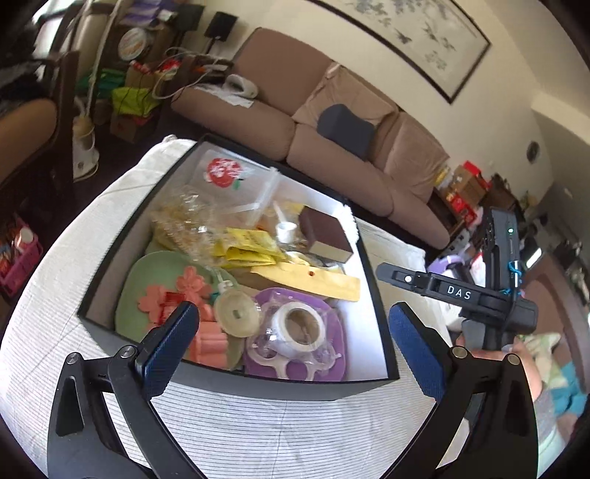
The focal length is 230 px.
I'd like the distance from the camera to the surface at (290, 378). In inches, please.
8.4 inches

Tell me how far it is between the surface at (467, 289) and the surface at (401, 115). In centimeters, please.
170.8 centimeters

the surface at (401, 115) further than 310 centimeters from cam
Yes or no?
no

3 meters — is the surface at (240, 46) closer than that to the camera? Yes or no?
yes

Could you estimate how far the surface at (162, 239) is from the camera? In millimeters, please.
223 millimeters

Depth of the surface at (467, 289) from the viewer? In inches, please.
5.4 inches

